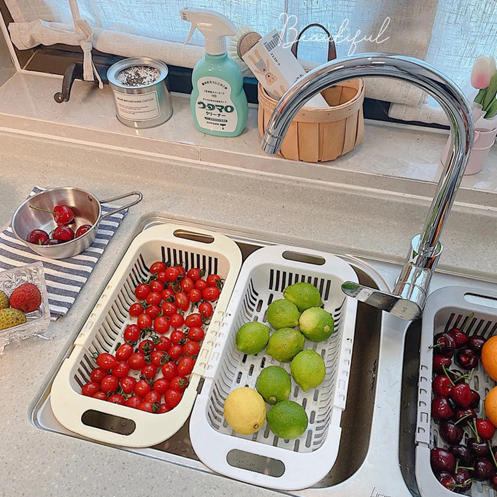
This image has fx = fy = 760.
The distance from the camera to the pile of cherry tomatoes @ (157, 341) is 1103 millimetres.
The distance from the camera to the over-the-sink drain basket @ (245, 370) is 1088 millimetres.
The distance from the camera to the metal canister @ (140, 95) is 1213 millimetres.
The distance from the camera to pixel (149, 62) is 1251 millimetres.
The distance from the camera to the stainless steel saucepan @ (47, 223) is 1196 millimetres.
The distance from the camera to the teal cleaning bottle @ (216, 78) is 1157 millimetres.
